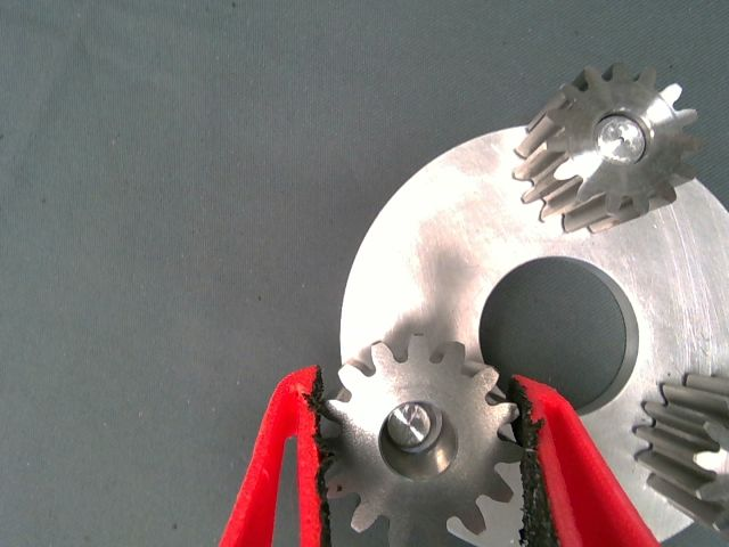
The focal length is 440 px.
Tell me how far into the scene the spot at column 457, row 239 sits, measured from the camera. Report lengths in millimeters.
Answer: 128
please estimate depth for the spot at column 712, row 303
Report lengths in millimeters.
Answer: 133
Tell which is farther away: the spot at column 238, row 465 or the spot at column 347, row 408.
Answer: spot at column 238, row 465
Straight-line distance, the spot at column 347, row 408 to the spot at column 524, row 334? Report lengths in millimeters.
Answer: 78
